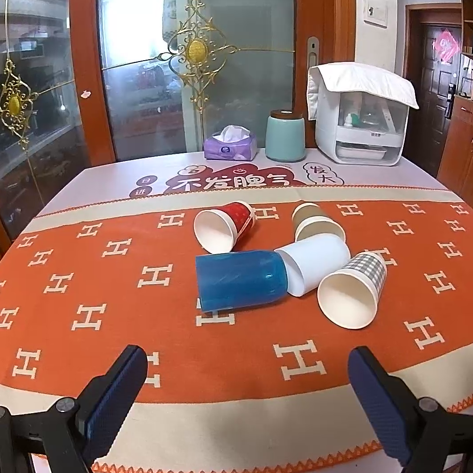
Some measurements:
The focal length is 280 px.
> Compared with the teal canister, does the blue plastic cup at (249, 277) need the focus ring turned more toward minimum focus?
yes
> If a photographer sorted just the beige paper cup at (316, 225) and the teal canister into near and far layers, would the beige paper cup at (316, 225) go in the foreground or the background?
the foreground
